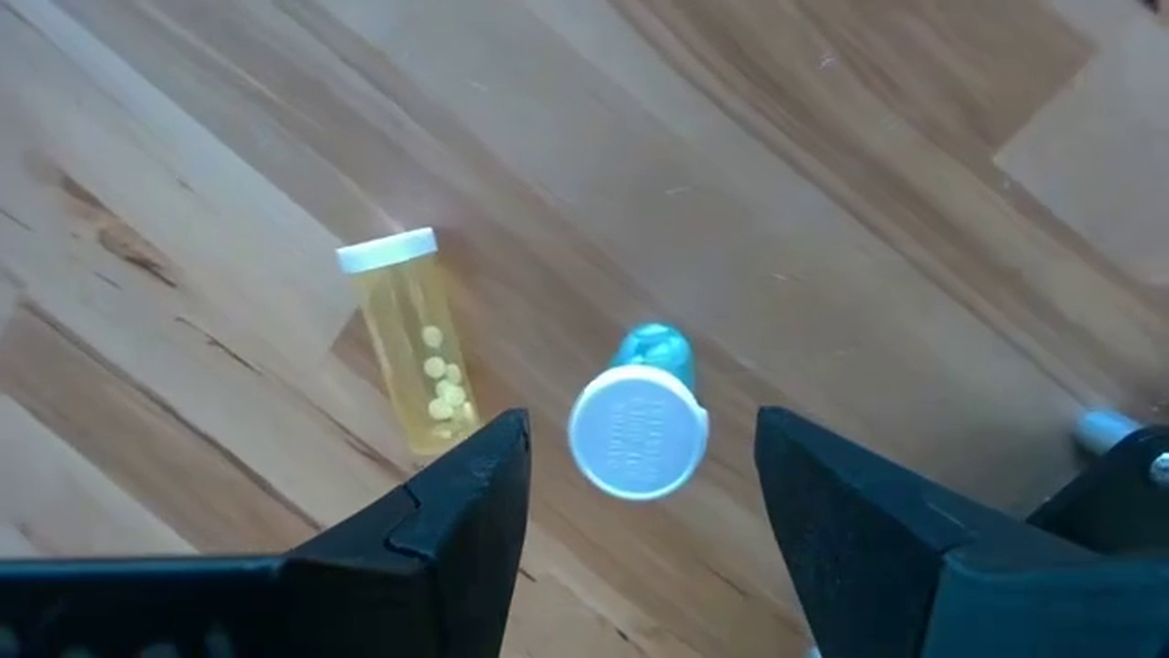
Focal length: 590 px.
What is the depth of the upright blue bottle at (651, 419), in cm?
11.0
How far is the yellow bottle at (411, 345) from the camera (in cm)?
19.4
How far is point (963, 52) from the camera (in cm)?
15.5
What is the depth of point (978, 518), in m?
0.066
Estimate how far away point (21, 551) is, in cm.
23.0
